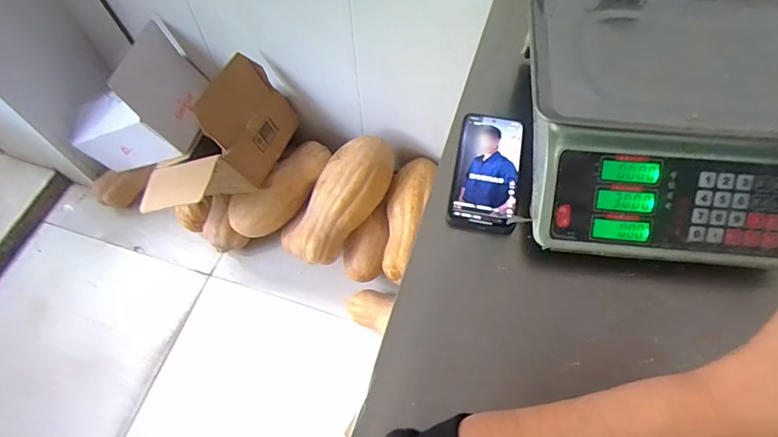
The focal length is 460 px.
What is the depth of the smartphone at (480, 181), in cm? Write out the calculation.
Opposite edges: (497, 117), (479, 230)
Actual span parallel to the image plane: about 14.0 cm
Apparent span = sqrt((497 - 479)^2 + (230 - 117)^2) = 114 px
Depth = focal length * actual span / apparent span = 460 * 14.0 / 114 = 56.5 cm
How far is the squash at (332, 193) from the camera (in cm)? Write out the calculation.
Opposite edges: (381, 138), (302, 260)
Actual span parallel to the image plane: about 37.9 cm
Apparent span = sqrt((381 - 302)^2 + (260 - 138)^2) = 145 px
Depth = focal length * actual span / apparent span = 460 * 37.9 / 145 = 120.2 cm
